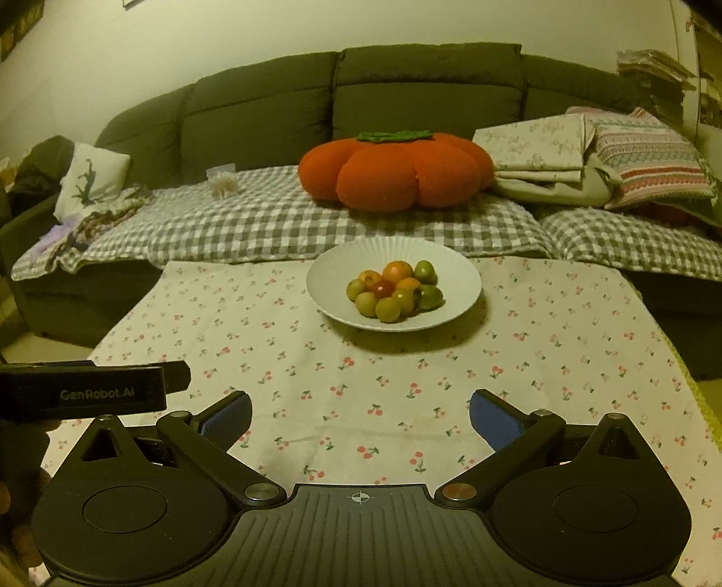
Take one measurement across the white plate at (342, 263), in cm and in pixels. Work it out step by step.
Physical size ≈ 20.7 cm
Opposite edges: (306, 284), (481, 284)
Size in the image = 481 − 306 = 175 px
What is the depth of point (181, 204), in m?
0.796
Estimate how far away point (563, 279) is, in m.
0.422
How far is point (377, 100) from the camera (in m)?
0.867
